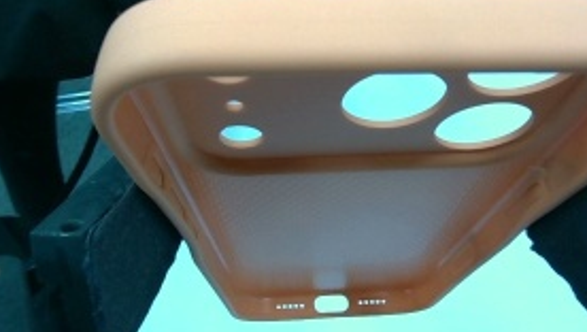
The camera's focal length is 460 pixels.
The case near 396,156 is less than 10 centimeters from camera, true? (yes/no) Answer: yes
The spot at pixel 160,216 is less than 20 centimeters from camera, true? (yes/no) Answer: yes
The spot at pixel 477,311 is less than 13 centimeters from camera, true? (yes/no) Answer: no
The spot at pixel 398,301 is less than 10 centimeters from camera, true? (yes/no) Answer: no
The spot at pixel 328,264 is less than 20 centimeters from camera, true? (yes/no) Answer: yes
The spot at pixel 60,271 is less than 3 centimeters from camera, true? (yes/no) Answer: no
